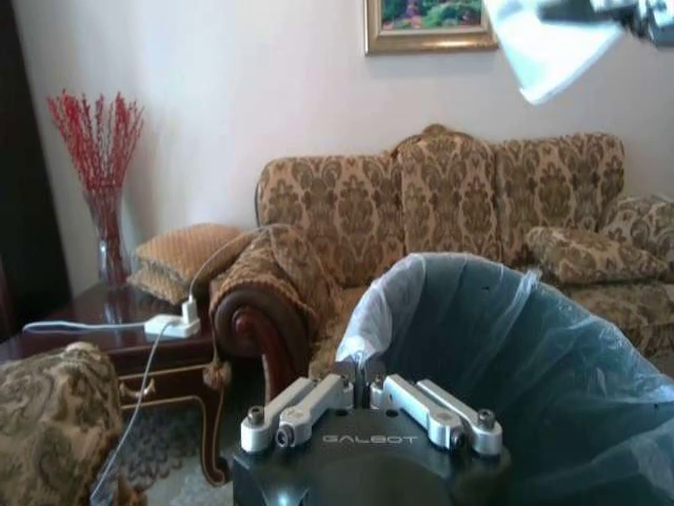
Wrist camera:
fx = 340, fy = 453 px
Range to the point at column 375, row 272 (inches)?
Roughly 69.9 inches from the viewpoint.
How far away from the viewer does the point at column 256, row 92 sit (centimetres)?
I'd say 194.2 centimetres.
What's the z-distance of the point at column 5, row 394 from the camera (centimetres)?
68.3 centimetres from the camera.
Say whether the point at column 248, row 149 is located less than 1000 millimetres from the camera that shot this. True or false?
false
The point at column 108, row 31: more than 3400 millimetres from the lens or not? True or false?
false
